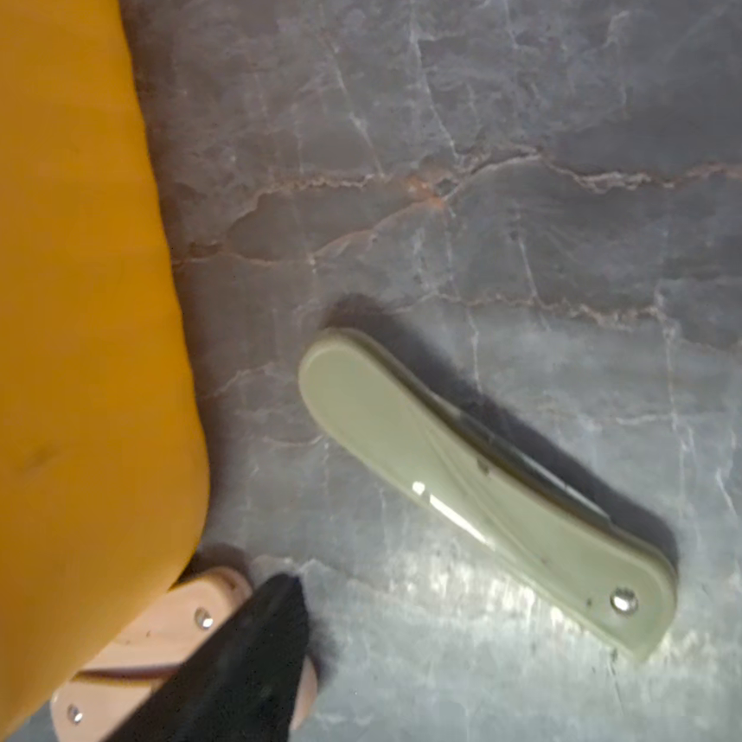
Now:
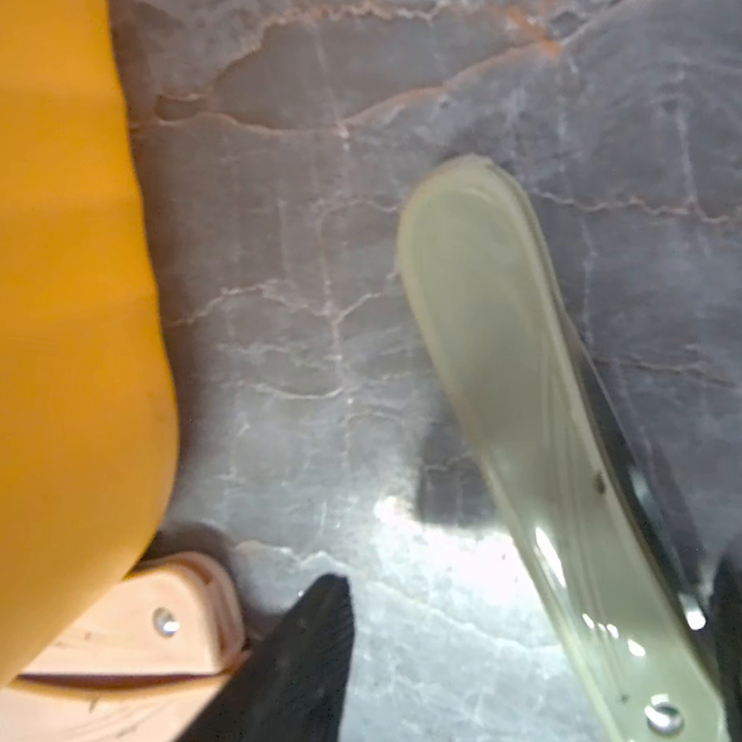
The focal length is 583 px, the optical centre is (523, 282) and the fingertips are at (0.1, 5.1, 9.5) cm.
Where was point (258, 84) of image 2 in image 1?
[255, 232]
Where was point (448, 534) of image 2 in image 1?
[399, 539]
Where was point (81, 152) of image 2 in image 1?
[143, 289]
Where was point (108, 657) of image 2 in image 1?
[163, 650]
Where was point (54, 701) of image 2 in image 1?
[124, 690]
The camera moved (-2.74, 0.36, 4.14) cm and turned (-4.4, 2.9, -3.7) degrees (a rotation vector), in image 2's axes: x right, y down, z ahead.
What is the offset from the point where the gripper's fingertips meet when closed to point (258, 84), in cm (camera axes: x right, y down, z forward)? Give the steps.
Same point in image 1: (255, 232)
Lens distortion: small, but non-square pixels can throw off triangulation
Estimated depth ≈ 9.3 cm
Right of the camera ≈ -4.3 cm
Down from the camera ≈ -3.0 cm
From the fingertips = (right, down, depth) - fingertips = (-4.3, -3.0, 9.3) - (0.1, 5.1, 9.5) = (-4.4, -8.1, -0.2) cm
Would closing now pinch that exact spot? no
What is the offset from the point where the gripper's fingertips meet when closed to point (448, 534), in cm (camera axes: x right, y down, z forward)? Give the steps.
Same point in image 1: (399, 539)
Lens distortion: small
Corrected for the turn = (399, 539) rotated by (4.4, -2.9, 3.7) degrees = (357, 481)
Disparity in x = 357 - 448 = -91 px
Pixels from centre = 357 - 523 = -166 px
Depth = (focal length * move right - pixels from centre * move ahead) / disparity = (583 * (-2.74) - (-166) * 4.14) / (-91) = (-1597.42 - (-687.24)) / (-91) = -910.18 / (-91) = 10.0 cm
Right of the camera ≈ -1.3 cm
Down from the camera ≈ 4.0 cm
From the fingertips = (right, down, depth) - fingertips = (-1.3, 4.0, 10.0) - (0.1, 5.1, 9.5) = (-1.4, -1.1, 0.5) cm
Would closing now pinch that exact spot? maybe
